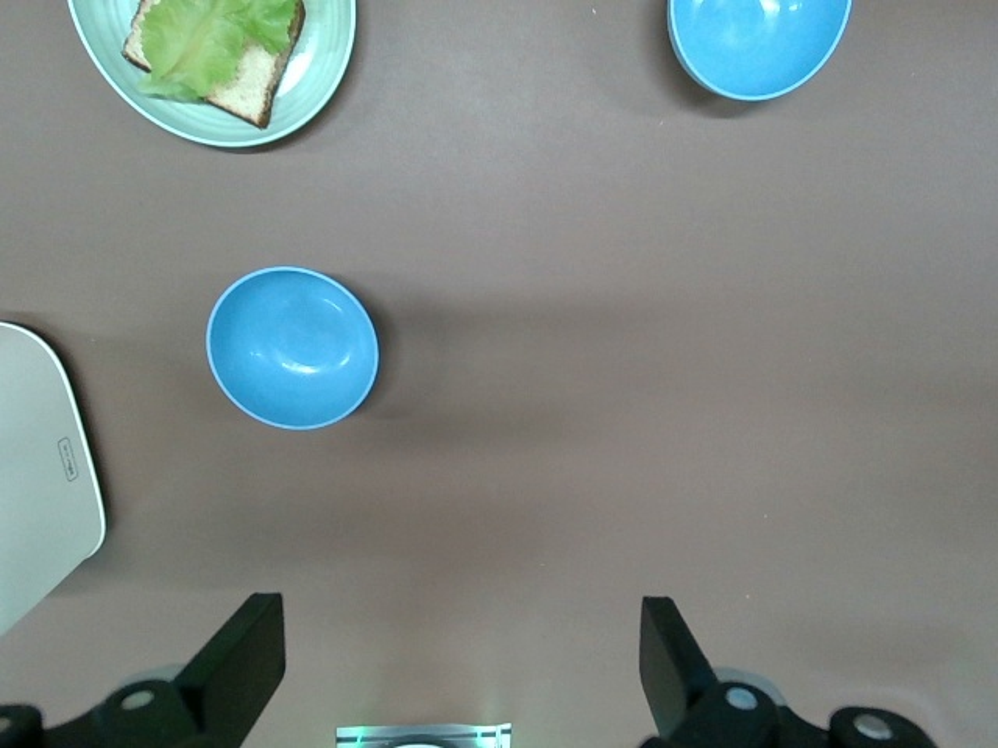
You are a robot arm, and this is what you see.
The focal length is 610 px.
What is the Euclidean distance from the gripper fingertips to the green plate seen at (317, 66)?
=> 17.7 inches
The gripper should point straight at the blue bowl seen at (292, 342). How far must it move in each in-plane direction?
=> 6.9 inches left / 2.5 inches up
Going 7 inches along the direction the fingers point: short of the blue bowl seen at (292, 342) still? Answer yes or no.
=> yes
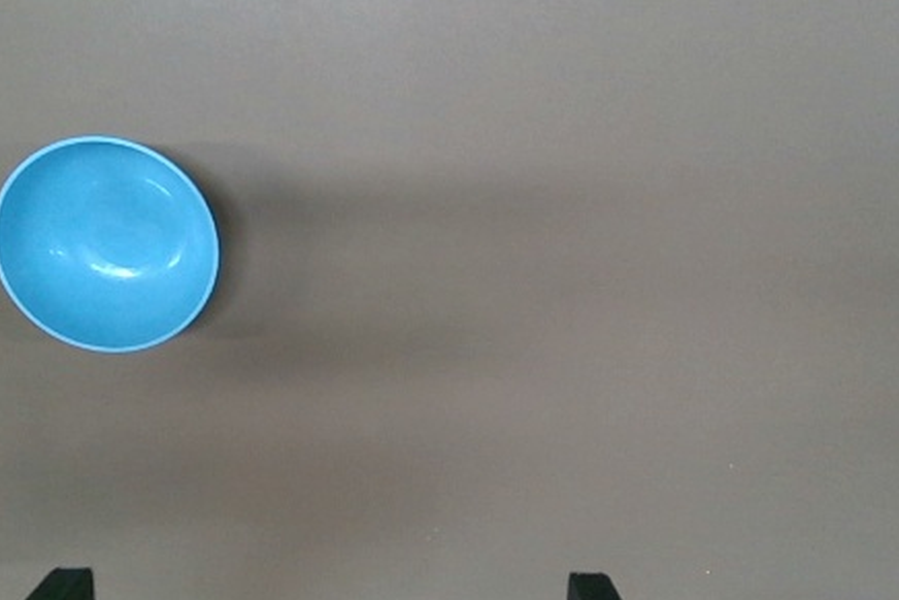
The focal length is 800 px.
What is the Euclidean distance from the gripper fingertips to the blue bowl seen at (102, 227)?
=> 16.2 inches
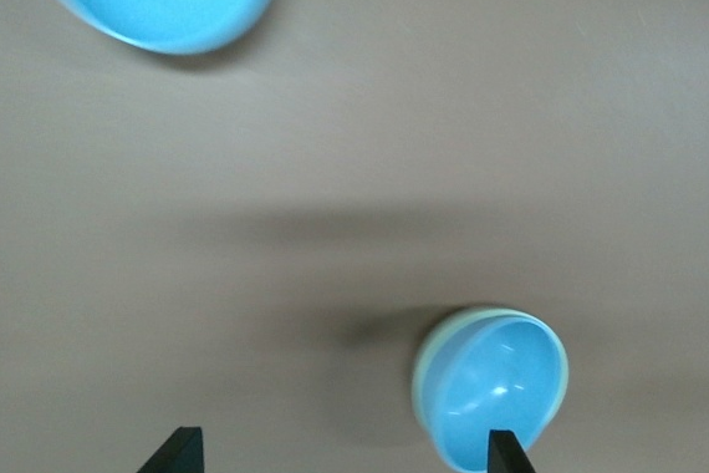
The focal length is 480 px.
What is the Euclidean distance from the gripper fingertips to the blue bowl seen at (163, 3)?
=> 12.7 inches
